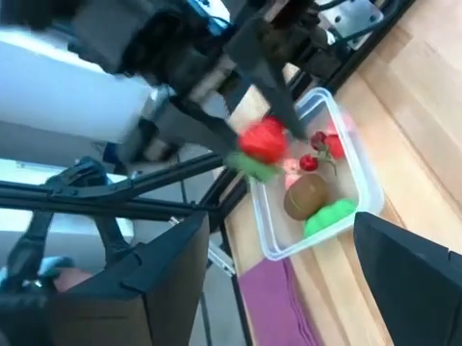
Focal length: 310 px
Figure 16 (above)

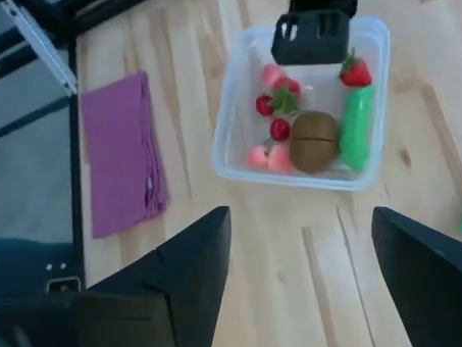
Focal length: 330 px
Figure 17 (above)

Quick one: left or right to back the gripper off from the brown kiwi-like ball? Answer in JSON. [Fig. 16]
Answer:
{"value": "left"}
